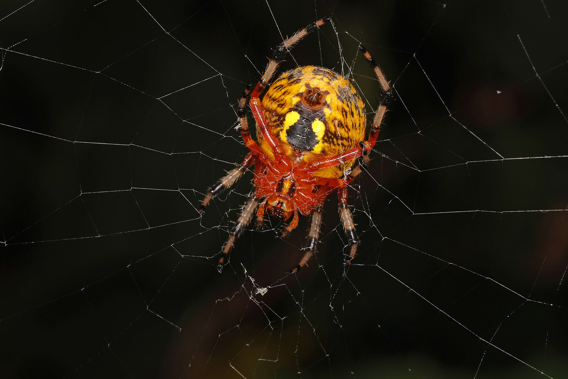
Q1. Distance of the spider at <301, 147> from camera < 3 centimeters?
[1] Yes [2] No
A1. 2

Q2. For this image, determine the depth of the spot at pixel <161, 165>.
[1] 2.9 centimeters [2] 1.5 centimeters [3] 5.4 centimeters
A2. 3

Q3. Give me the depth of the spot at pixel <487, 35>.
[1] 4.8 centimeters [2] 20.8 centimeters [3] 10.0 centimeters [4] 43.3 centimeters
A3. 1

